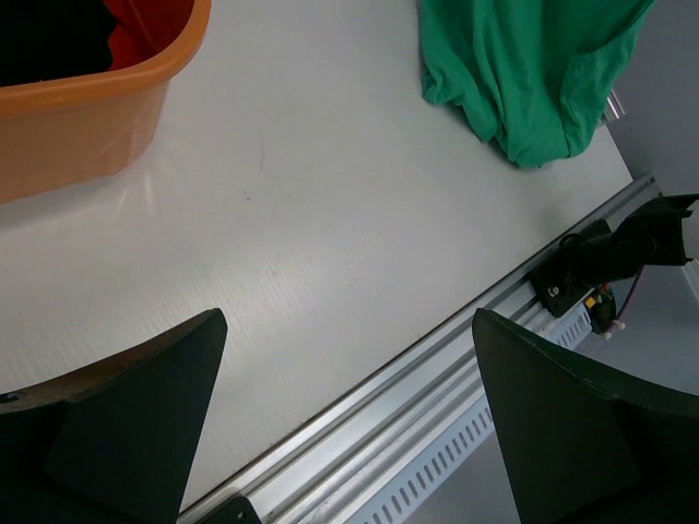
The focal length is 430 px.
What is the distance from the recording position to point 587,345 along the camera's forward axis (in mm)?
572

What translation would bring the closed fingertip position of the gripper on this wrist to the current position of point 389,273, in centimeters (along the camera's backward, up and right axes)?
(-29.8, 1.2, 4.1)

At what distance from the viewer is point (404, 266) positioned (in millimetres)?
458

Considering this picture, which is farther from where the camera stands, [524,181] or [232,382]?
[524,181]

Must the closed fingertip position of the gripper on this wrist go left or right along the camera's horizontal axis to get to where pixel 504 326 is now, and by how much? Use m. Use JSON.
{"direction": "right", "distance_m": 0.045}

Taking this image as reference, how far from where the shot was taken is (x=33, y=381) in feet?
0.962

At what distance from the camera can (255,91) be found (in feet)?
1.368

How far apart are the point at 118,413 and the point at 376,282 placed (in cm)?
36.2

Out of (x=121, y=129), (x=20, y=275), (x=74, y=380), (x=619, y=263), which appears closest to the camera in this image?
(x=74, y=380)

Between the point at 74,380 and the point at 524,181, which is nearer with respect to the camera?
the point at 74,380

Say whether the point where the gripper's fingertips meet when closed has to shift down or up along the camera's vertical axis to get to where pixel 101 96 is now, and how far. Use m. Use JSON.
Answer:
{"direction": "up", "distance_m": 0.098}

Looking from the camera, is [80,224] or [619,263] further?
[619,263]

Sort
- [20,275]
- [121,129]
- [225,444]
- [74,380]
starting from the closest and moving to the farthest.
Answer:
[74,380], [121,129], [20,275], [225,444]

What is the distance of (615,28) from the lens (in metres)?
0.494

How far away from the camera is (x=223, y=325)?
0.151 metres

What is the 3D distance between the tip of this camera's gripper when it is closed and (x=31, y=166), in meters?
0.227

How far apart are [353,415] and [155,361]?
32.1 cm

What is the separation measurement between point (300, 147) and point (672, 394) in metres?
0.396

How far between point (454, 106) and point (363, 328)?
0.318 meters

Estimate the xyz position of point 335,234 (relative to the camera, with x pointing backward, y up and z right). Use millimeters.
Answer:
(-427, 35, -16)

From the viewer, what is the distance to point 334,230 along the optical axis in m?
0.427

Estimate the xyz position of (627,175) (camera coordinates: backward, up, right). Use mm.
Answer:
(-714, 158, 465)

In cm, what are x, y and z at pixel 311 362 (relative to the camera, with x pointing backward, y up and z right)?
(-38.9, -8.5, -3.6)

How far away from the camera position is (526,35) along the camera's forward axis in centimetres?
51.1

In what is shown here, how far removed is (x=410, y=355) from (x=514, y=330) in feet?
1.073

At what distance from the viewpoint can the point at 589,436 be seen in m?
0.077

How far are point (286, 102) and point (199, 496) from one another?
1.188 feet
